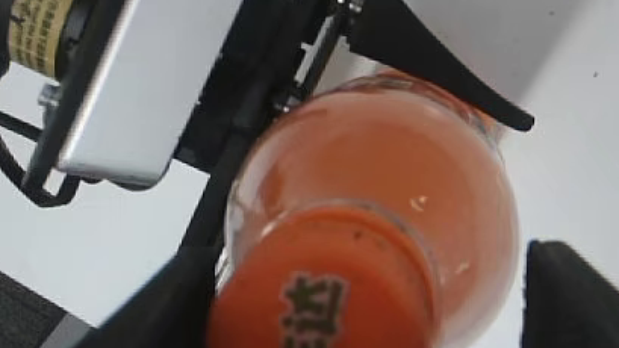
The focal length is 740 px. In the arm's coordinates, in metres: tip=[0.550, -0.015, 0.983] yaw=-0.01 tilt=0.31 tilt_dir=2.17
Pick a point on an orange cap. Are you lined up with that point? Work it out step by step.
Orange cap: at (323, 324)
Going straight down, the gripper lands at: (371, 303)
Offset right in the picture ≈ -0.003 m
Offset up in the picture ≈ 0.006 m, after correcting for the viewing angle (in raw pixels, the point is below the landing spot)
Picture right, in the arm's axes = (cos(yaw), sin(yaw)) = (cos(-0.01), sin(-0.01)) = (1.000, -0.010)
Picture up, in the arm's axes = (-sin(yaw), cos(yaw)) = (0.010, 1.000)
Move = offset right · picture right + offset up · picture up = -0.003 · (1.000, -0.010) + 0.006 · (0.010, 1.000) = (-0.003, 0.006) m
Goal = tip + move = (0.550, -0.015) + (-0.003, 0.006) = (0.547, -0.009) m
Distance to move = √((-0.003)² + 0.006²) = 0.007 m
Lined up (within 0.02 m)? 0.007 < 0.02, so yes
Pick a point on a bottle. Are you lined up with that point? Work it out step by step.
Bottle: at (370, 226)
Going straight down, the gripper lands at: (371, 303)
Offset right in the picture ≈ 0.002 m
Offset up in the picture ≈ 0.017 m
Picture right, in the arm's axes = (cos(yaw), sin(yaw)) = (cos(-0.01), sin(-0.01)) = (1.000, -0.010)
Picture up, in the arm's axes = (-sin(yaw), cos(yaw)) = (0.010, 1.000)
Move = offset right · picture right + offset up · picture up = 0.002 · (1.000, -0.010) + 0.017 · (0.010, 1.000) = (0.002, 0.017) m
Goal = tip + move = (0.550, -0.015) + (0.002, 0.017) = (0.552, 0.002) m
Distance to move = √(0.002² + 0.017²) = 0.017 m
Lined up (within 0.02 m)? 0.017 < 0.02, so yes
